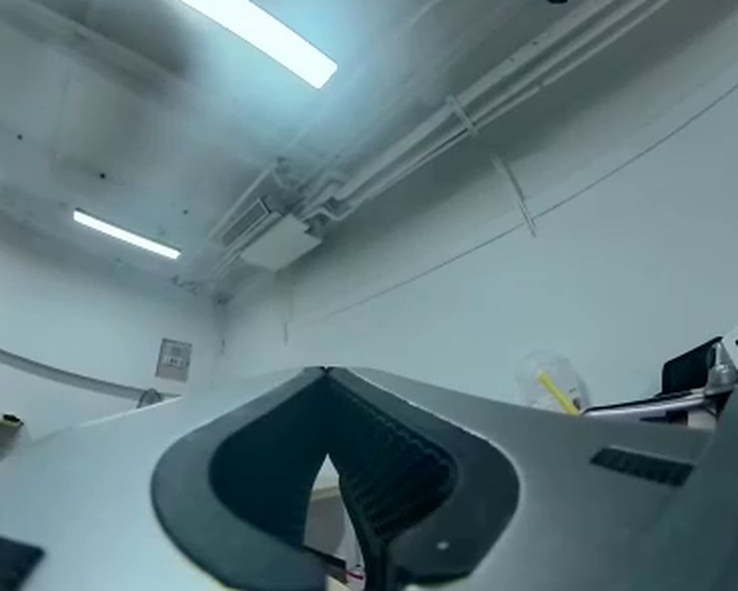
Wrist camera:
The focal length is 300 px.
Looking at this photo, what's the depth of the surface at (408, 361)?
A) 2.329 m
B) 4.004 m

A

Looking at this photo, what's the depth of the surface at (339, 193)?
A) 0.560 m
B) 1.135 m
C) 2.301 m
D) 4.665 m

C

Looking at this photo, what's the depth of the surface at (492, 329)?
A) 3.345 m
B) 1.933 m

B

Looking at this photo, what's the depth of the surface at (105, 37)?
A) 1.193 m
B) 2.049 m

A

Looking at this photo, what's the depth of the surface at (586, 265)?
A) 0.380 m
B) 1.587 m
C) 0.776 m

B

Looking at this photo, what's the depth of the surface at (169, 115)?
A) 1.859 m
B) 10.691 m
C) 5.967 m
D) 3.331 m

A

